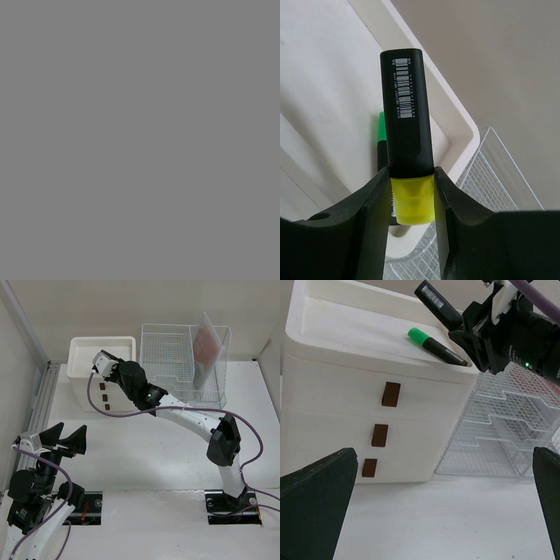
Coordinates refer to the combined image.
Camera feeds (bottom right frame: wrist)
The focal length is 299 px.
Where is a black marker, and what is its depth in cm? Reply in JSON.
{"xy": [434, 347], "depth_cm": 46.1}
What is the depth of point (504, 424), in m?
0.798
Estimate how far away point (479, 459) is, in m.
0.705
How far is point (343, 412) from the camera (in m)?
0.415
